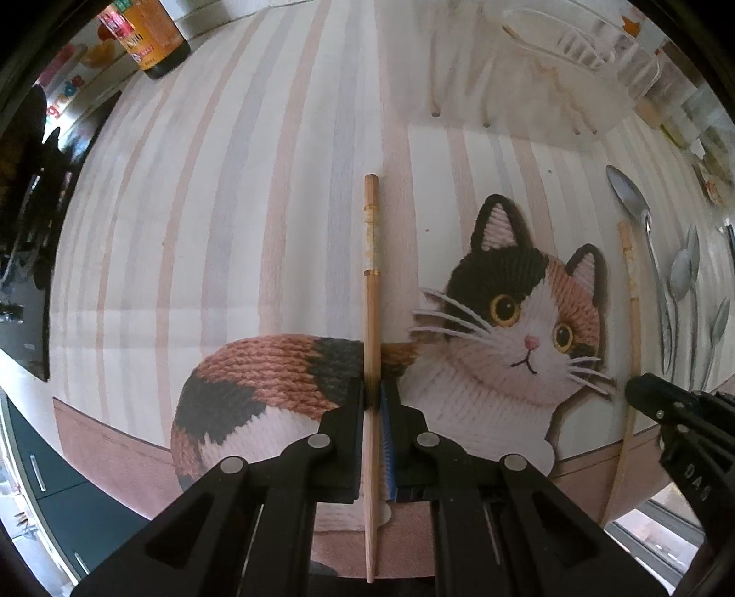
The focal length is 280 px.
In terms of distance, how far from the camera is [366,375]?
0.411 ft

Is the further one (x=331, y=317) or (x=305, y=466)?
(x=331, y=317)

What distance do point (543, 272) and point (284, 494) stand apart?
0.488 ft

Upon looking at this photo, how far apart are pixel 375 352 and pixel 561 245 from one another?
0.119m

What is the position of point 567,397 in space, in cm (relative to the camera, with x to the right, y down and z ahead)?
(10.8, 4.7, 12.1)

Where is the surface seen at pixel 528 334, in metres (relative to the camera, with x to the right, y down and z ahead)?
(0.080, 0.011, 0.126)

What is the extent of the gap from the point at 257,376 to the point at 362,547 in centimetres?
11.5

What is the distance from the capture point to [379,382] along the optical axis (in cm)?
12.5

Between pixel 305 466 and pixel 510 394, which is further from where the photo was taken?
pixel 510 394

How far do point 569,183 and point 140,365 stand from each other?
300 mm

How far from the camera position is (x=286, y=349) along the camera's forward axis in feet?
0.431

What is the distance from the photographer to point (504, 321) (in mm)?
127

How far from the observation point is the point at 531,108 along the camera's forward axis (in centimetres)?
10.9

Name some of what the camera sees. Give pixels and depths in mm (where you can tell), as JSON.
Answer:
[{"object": "cat-shaped mat", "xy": [514, 331], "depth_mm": 126}, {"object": "striped tablecloth", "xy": [230, 206], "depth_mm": 141}, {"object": "dark bottle", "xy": [153, 42]}, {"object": "wooden chopstick", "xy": [371, 257], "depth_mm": 130}]

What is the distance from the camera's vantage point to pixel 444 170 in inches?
5.36

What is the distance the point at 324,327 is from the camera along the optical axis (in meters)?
0.132

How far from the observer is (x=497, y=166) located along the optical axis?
0.135 metres
